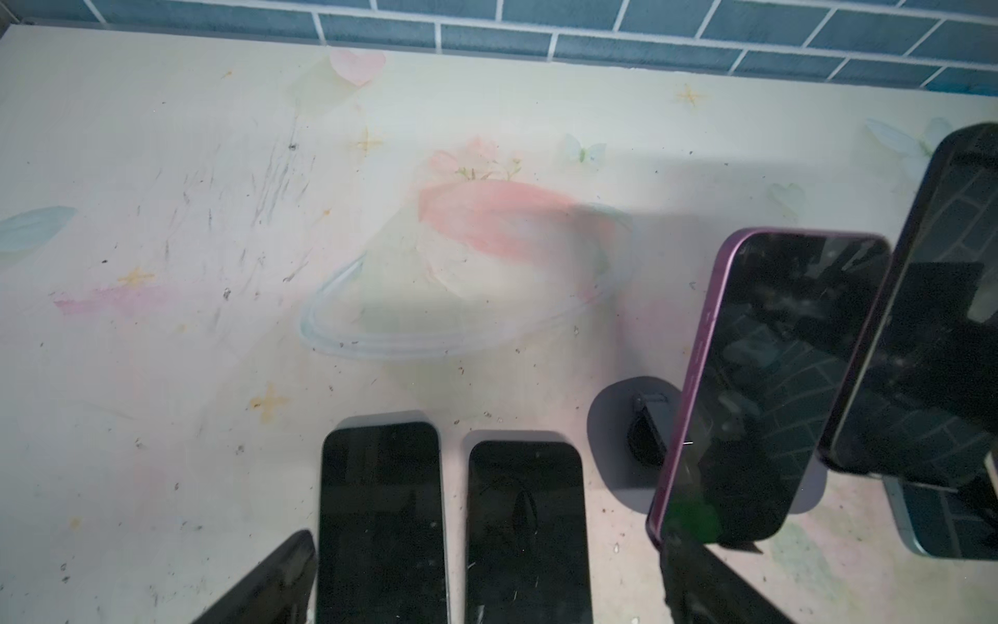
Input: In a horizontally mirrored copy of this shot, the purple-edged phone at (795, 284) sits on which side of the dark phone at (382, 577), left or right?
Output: left
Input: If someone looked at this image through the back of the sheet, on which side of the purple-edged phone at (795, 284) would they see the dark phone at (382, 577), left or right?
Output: right
